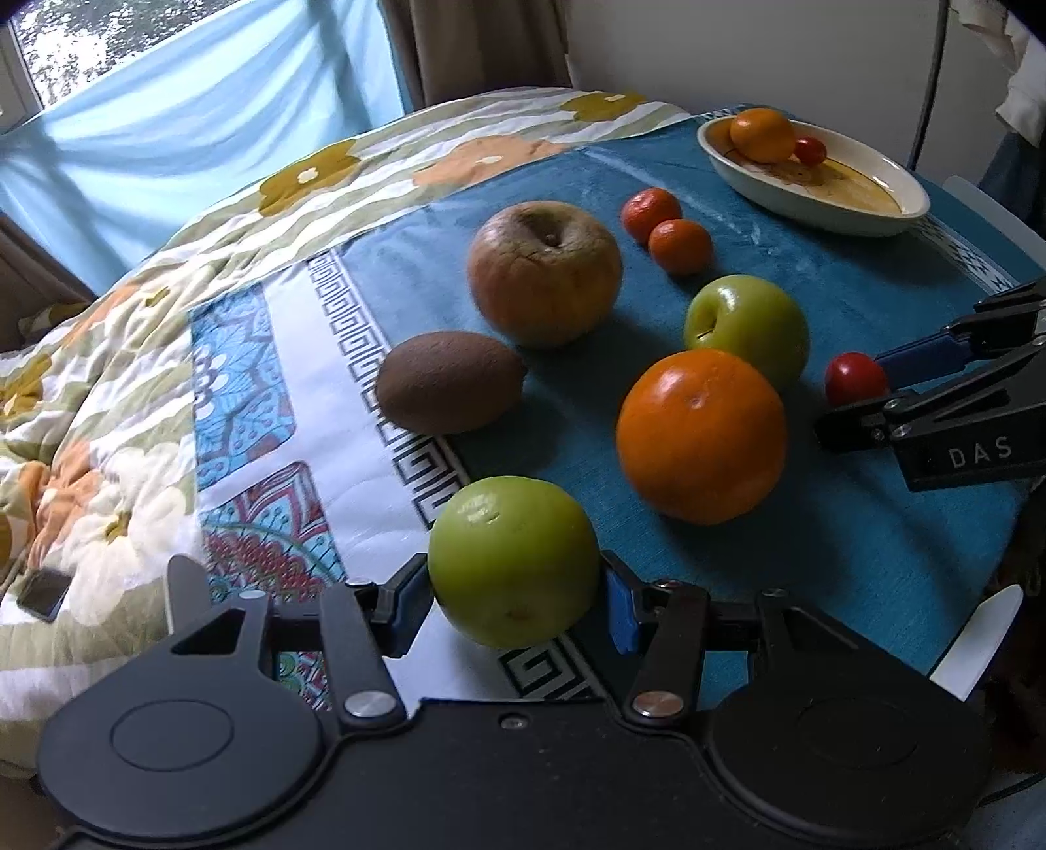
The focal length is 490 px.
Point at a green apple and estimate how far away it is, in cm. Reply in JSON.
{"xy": [514, 550], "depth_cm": 12.2}
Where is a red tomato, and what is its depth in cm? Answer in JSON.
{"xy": [855, 376], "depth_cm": 17.2}
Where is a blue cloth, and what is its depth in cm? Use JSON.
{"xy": [263, 84], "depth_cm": 99.6}
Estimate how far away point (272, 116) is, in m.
1.088
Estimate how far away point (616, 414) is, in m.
0.209
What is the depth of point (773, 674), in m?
0.064
